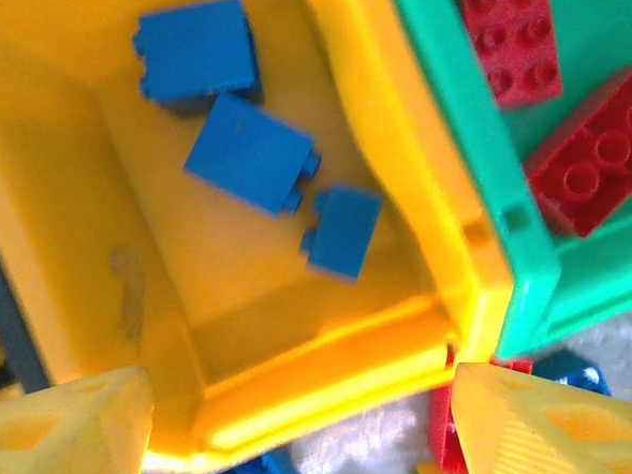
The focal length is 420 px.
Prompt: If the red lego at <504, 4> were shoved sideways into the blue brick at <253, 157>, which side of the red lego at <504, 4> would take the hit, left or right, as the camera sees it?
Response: left

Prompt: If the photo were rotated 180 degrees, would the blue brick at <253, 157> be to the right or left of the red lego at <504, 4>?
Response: right

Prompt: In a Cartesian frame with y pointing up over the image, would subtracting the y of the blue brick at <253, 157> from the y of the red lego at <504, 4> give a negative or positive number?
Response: positive

